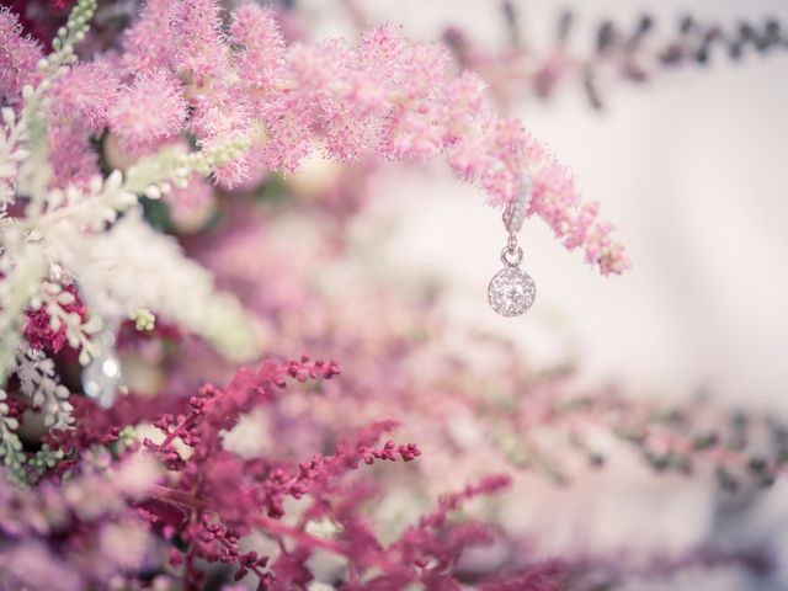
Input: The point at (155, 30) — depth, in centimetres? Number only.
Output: 21.0
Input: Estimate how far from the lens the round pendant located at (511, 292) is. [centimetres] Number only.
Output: 21.5
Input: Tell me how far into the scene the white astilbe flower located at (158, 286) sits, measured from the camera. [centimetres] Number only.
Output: 23.3
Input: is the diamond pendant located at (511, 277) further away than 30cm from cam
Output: no
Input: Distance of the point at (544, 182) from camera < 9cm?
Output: no
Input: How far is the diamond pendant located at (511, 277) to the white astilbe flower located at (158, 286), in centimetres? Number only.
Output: 6.7
